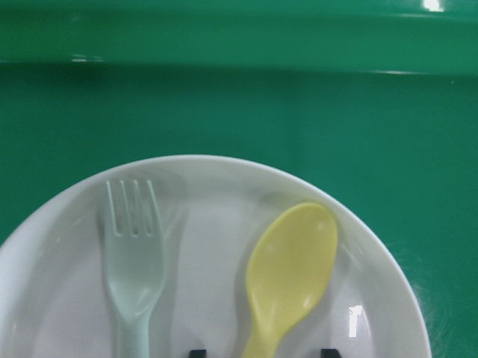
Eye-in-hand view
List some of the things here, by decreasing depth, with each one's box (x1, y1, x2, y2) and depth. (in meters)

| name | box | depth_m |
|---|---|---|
| green tray | [0, 0, 478, 358] | 0.154 |
| white plate | [0, 156, 431, 358] | 0.148 |
| yellow plastic spoon | [242, 202, 337, 358] | 0.147 |
| light green plastic fork | [104, 180, 167, 358] | 0.146 |

